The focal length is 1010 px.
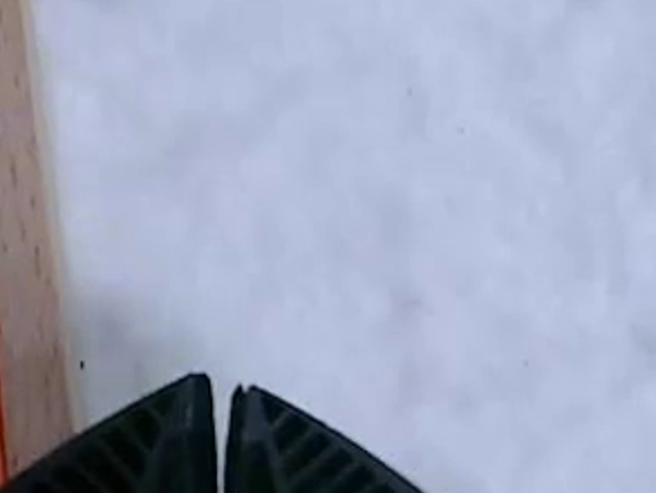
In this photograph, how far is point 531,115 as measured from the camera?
147 mm

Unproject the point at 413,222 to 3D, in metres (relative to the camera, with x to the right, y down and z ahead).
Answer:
(0.012, -0.003, 0.146)

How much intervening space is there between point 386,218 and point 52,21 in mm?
57

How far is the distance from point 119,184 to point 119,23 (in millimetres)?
24

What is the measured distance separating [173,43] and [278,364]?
49mm

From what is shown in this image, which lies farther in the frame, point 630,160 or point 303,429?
point 630,160

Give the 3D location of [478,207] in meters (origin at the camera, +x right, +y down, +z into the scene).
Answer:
(0.021, -0.006, 0.146)

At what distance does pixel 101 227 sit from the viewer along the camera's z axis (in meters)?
0.146

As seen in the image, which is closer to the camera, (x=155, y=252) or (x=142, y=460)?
(x=142, y=460)

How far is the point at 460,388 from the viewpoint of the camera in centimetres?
14.5

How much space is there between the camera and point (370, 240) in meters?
0.146

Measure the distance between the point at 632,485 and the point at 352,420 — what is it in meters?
0.040

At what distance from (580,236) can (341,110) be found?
38 millimetres

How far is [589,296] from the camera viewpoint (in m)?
0.145

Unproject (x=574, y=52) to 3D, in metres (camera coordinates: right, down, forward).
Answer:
(0.035, -0.028, 0.147)

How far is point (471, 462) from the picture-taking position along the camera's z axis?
0.473 feet

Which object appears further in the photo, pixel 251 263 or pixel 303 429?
pixel 251 263

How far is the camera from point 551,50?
147 millimetres

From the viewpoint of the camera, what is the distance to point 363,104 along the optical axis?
14.7cm

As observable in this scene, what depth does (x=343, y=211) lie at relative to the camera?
14.6cm
